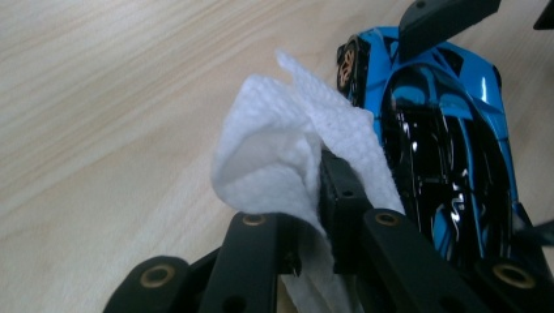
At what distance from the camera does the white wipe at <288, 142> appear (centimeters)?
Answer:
8 cm
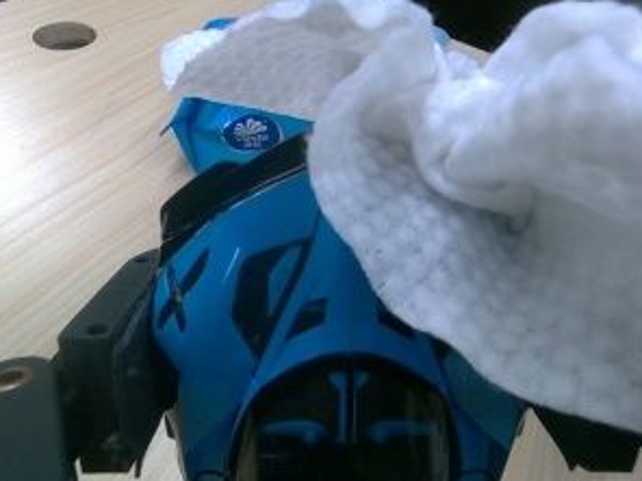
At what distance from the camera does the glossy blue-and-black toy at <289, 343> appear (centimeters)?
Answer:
7 cm
